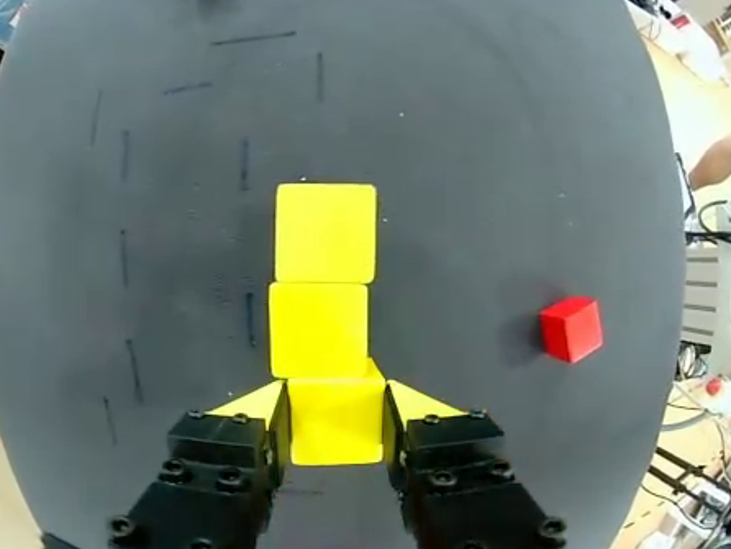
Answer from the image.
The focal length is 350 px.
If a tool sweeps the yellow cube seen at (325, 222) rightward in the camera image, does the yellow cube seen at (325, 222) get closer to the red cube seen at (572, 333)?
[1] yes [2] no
1
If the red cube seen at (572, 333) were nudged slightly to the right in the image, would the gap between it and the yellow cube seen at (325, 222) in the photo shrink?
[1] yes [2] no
2
